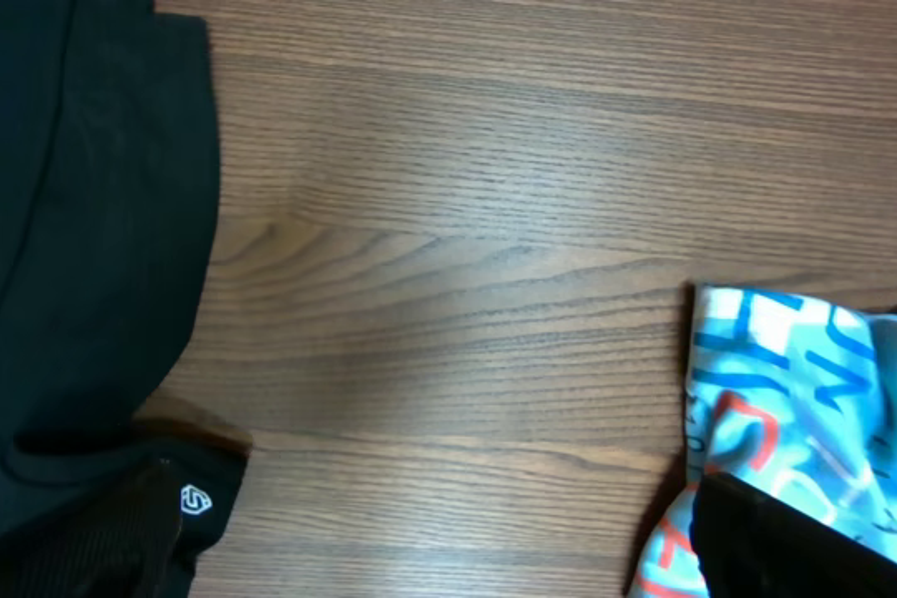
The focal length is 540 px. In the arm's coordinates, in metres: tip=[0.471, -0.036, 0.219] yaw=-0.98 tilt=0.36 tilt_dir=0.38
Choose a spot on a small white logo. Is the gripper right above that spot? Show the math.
Small white logo: at (196, 504)
Going straight down, the gripper lands at: (407, 318)
Offset right in the picture ≈ -0.120 m
Offset up in the picture ≈ -0.107 m
Picture right, in the arm's axes = (cos(yaw), sin(yaw)) = (cos(-0.98), sin(-0.98)) = (0.557, -0.830)
Picture up, in the arm's axes = (-sin(yaw), cos(yaw)) = (0.830, 0.557)
Move = offset right × picture right + offset up × picture up = -0.120 × (0.557, -0.830) + (-0.107) × (0.830, 0.557) = (-0.156, 0.040) m
New position = tip + move = (0.471, -0.036) + (-0.156, 0.040) = (0.315, 0.004) m
Length of the move = √((-0.156)² + 0.040²) = 0.161 m
Lined up (within 0.02 m)? 0.161 ≥ 0.02, so no
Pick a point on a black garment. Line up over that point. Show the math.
Black garment: at (63, 113)
Going straight down, the gripper lands at: (407, 318)
Offset right in the picture ≈ -0.182 m
Offset up in the picture ≈ 0.109 m
Picture right, in the arm's axes = (cos(yaw), sin(yaw)) = (cos(-0.98), sin(-0.98)) = (0.557, -0.830)
Picture up, in the arm's axes = (-sin(yaw), cos(yaw)) = (0.830, 0.557)
Move = offset right × picture right + offset up × picture up = -0.182 × (0.557, -0.830) + 0.109 × (0.830, 0.557) = (-0.011, 0.212) m
New position = tip + move = (0.471, -0.036) + (-0.011, 0.212) = (0.460, 0.176) m
Length of the move = √((-0.011)² + 0.212²) = 0.212 m
Lined up already (within 0.02 m)? 0.212 ≥ 0.02, so no
